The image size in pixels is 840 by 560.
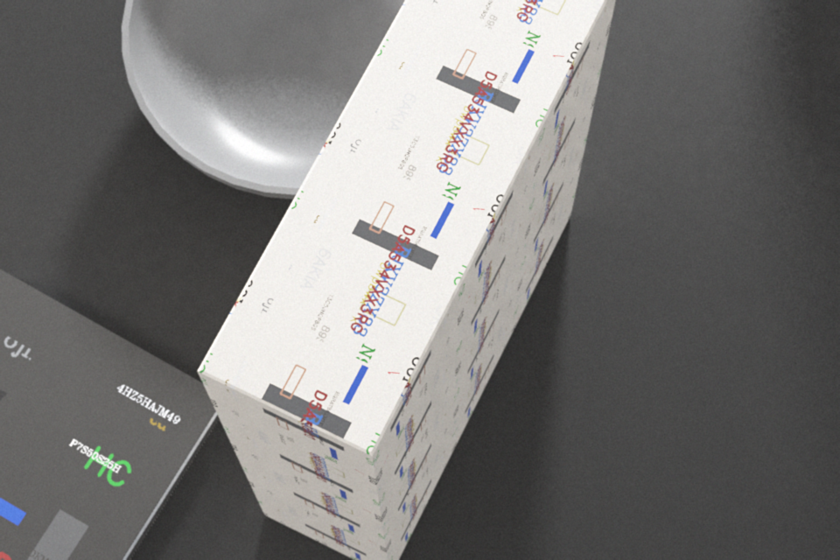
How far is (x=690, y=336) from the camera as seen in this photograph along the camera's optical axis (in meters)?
0.707

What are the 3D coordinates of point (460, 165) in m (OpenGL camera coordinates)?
(0.012, 0.035, -0.508)

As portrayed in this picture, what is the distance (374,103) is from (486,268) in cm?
6.5

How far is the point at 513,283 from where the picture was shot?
62.9cm

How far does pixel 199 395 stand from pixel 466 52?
0.229 m

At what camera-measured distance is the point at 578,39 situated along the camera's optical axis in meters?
0.522

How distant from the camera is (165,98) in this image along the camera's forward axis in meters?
0.723

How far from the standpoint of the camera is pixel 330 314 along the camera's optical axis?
0.493m

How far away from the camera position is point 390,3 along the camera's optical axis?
2.472ft

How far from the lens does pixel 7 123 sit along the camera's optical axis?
0.743m

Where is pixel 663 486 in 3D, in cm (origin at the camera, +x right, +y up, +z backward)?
(10.0, -8.5, -68.6)

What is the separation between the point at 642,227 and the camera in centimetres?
72.4

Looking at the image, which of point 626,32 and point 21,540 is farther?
point 626,32

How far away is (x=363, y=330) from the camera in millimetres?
491

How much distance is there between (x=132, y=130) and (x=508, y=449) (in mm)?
219

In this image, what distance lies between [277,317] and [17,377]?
23.6 centimetres

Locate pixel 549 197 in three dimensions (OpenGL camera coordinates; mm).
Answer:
(48, 31, -618)

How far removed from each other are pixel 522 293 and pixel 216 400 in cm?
19.8

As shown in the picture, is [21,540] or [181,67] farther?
[181,67]

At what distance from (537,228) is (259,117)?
16.9 cm
